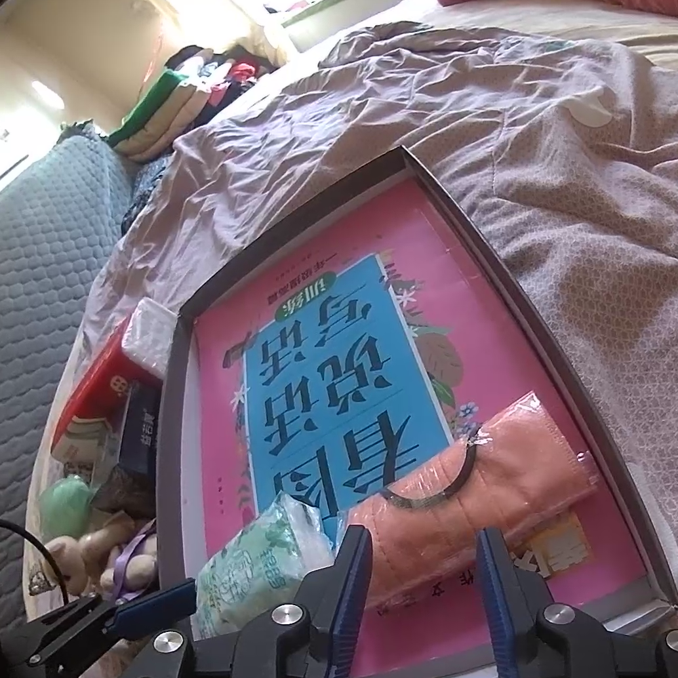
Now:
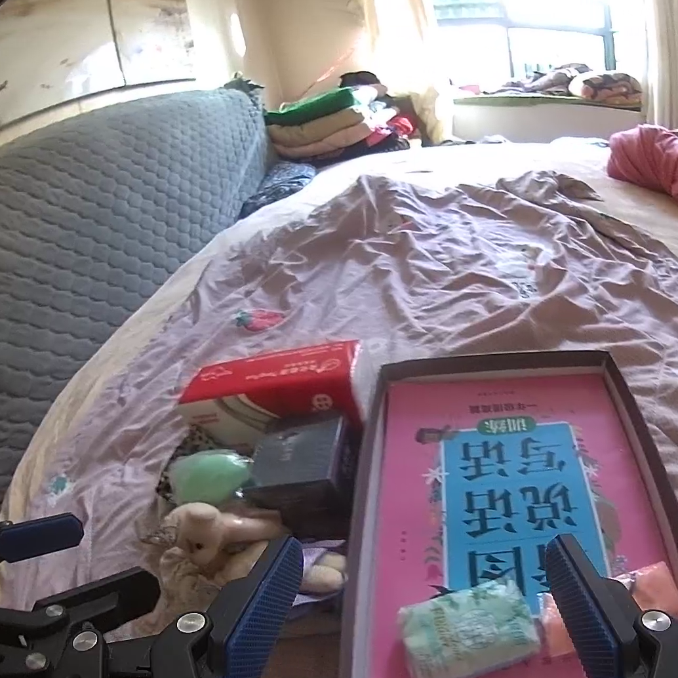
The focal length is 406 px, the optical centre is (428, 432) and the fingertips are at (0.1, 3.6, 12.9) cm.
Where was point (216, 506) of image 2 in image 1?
[69, 534]
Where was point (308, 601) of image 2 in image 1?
[129, 600]
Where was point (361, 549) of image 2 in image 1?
[180, 519]
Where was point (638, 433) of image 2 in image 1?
[457, 219]
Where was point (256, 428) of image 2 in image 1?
[95, 438]
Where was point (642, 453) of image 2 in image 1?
[471, 241]
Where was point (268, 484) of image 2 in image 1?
[97, 490]
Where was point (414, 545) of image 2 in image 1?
[228, 491]
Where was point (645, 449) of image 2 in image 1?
[470, 235]
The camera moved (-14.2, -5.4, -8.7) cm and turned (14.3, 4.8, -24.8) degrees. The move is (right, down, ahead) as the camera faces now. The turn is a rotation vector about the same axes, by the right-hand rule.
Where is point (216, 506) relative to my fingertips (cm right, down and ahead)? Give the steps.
In image 1: (69, 534)
Lens distortion: too large to triangulate
Estimated depth ≈ 26.8 cm
Right of the camera ≈ -15.7 cm
Down from the camera ≈ 5.5 cm
Offset = (right, down, depth) - fingertips = (-15.7, 5.5, 26.8) - (0.1, 3.6, 12.9) = (-15.8, 1.9, 13.9) cm
If I closed now, would that point be between the fingertips? no
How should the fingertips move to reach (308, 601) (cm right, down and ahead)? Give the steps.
In image 1: (129, 600)
Lens distortion: too large to triangulate
Estimated depth ≈ 22.5 cm
Right of the camera ≈ -7.3 cm
Down from the camera ≈ 10.3 cm
Offset = (right, down, depth) - fingertips = (-7.3, 10.3, 22.5) - (0.1, 3.6, 12.9) = (-7.4, 6.7, 9.6) cm
If I closed now, would that point be between the fingertips? no
